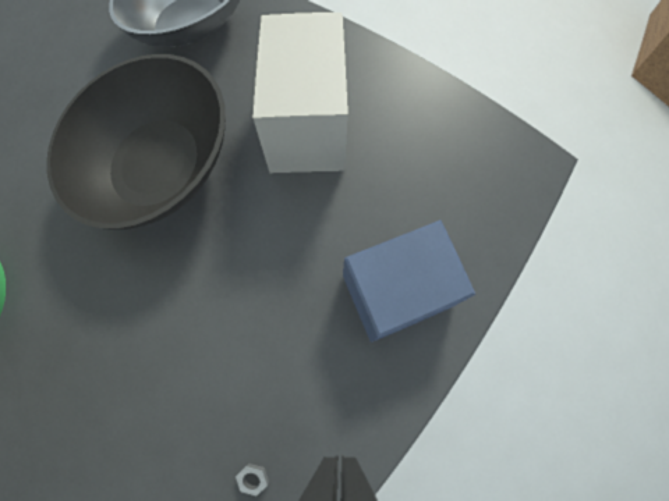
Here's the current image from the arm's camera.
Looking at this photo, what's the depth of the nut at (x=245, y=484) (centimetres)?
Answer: 22
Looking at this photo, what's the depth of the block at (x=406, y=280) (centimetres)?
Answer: 21
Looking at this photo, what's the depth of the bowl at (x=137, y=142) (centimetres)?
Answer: 28
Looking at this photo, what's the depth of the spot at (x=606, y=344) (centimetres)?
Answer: 84
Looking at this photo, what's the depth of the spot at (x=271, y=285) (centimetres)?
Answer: 26
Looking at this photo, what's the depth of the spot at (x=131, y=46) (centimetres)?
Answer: 31
